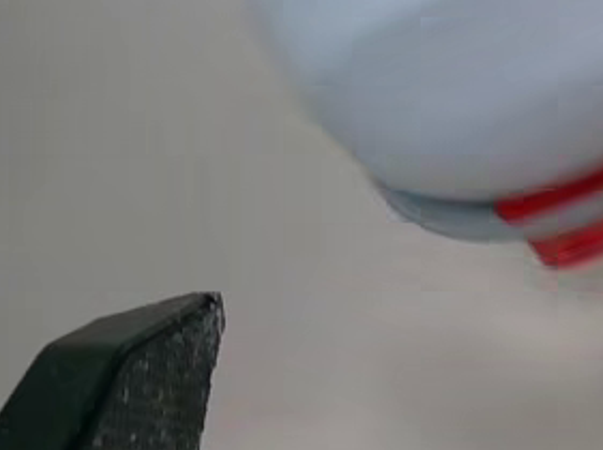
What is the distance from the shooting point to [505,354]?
14.5 cm

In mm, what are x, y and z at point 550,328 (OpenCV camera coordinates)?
(44, 18, 143)

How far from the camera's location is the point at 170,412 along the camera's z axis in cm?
8.6

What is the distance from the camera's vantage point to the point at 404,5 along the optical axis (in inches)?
3.36

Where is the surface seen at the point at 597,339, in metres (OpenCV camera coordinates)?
(0.051, 0.020, 0.138)

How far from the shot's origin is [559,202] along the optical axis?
10.1cm

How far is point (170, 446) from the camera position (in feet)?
0.280

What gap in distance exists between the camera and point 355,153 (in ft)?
0.326

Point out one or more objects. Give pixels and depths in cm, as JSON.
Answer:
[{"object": "red latch", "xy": [582, 217], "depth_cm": 10.3}]

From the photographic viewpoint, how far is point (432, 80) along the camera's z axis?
0.089 meters

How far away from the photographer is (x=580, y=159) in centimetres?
9.4
